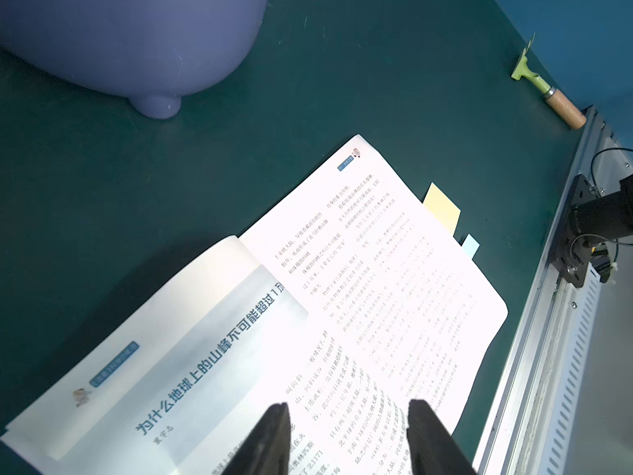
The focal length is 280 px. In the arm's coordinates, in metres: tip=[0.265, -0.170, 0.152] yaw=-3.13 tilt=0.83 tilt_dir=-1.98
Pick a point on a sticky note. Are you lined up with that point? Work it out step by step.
Sticky note: pixel (438, 204)
Spot straight below the gripper: (288, 356)
Offset right in the picture: about 0.170 m
Offset up in the picture: about 0.141 m
Picture right, in the arm's axes = (cos(yaw), sin(yaw)) = (cos(-3.13), sin(-3.13)) = (-1.000, -0.012)
Picture up, in the arm's axes = (-sin(yaw), cos(yaw)) = (0.012, -1.000)
Move = offset right * picture right + offset up * picture up = 0.170 * (-1.000, -0.012) + 0.141 * (0.012, -1.000) = (-0.168, -0.143) m
New position = tip + move = (0.265, -0.170) + (-0.168, -0.143) = (0.097, -0.313) m
Length of the move = sqrt((-0.168)^2 + (-0.143)^2) = 0.221 m
Lined up (within 0.02 m)? 0.221 >= 0.02, so no
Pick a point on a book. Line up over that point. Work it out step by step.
Book: pixel (339, 314)
Spot straight below the gripper: (288, 356)
Offset right in the picture: about 0.047 m
Offset up in the picture: about 0.026 m
Picture right, in the arm's axes = (cos(yaw), sin(yaw)) = (cos(-3.13), sin(-3.13)) = (-1.000, -0.012)
Picture up, in the arm's axes = (-sin(yaw), cos(yaw)) = (0.012, -1.000)
Move = offset right * picture right + offset up * picture up = 0.047 * (-1.000, -0.012) + 0.026 * (0.012, -1.000) = (-0.047, -0.027) m
New position = tip + move = (0.265, -0.170) + (-0.047, -0.027) = (0.218, -0.197) m
Length of the move = sqrt((-0.047)^2 + (-0.027)^2) = 0.054 m
Lined up before the move (within 0.02 m)? 0.054 >= 0.02, so no
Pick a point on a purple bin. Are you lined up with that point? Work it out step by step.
Purple bin: pixel (144, 40)
Spot straight below the gripper: (288, 356)
Offset right in the picture: about -0.098 m
Offset up in the picture: about 0.160 m
Picture right, in the arm's axes = (cos(yaw), sin(yaw)) = (cos(-3.13), sin(-3.13)) = (-1.000, -0.012)
Picture up, in the arm's axes = (-sin(yaw), cos(yaw)) = (0.012, -1.000)
Move = offset right * picture right + offset up * picture up = -0.098 * (-1.000, -0.012) + 0.160 * (0.012, -1.000) = (0.100, -0.159) m
New position = tip + move = (0.265, -0.170) + (0.100, -0.159) = (0.365, -0.329) m
Length of the move = sqrt(0.100^2 + (-0.159)^2) = 0.188 m
Lined up (within 0.02 m)? 0.188 >= 0.02, so no
